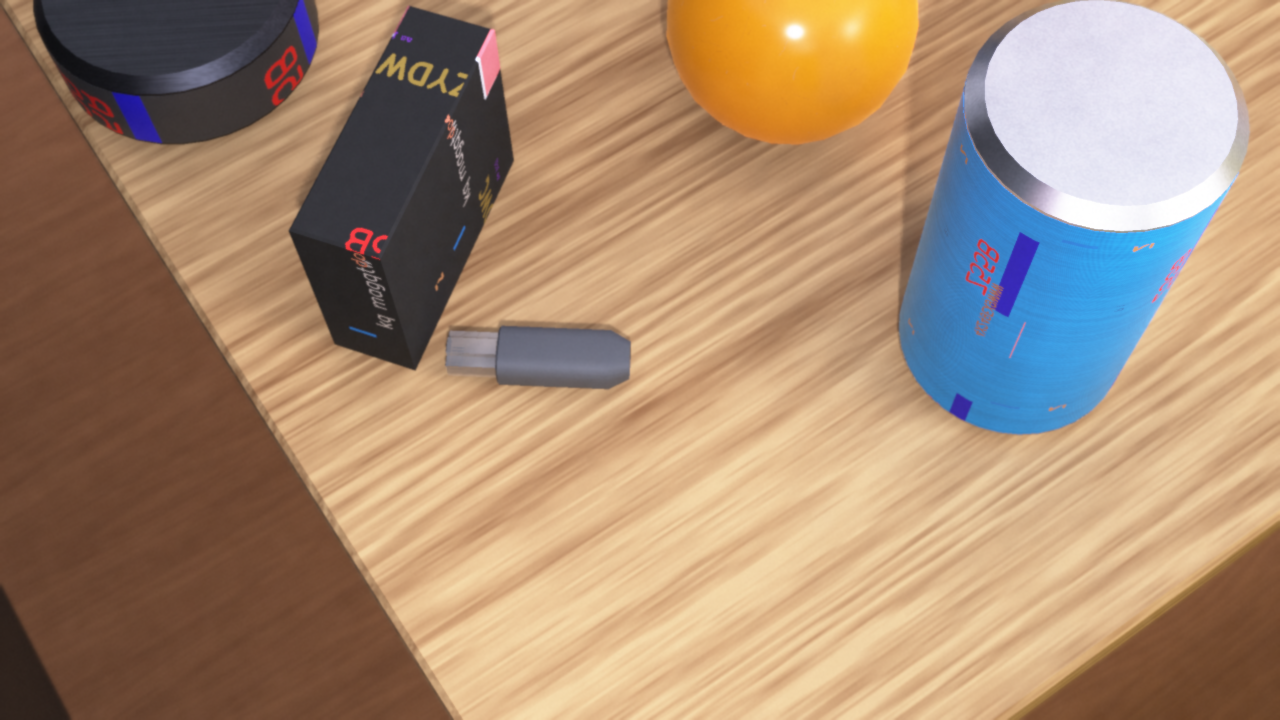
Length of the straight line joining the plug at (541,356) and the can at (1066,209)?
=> 0.17 m.
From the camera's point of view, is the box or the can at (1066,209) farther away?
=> The box.
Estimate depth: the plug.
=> 0.46 m.
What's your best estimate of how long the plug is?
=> 0.05 m.
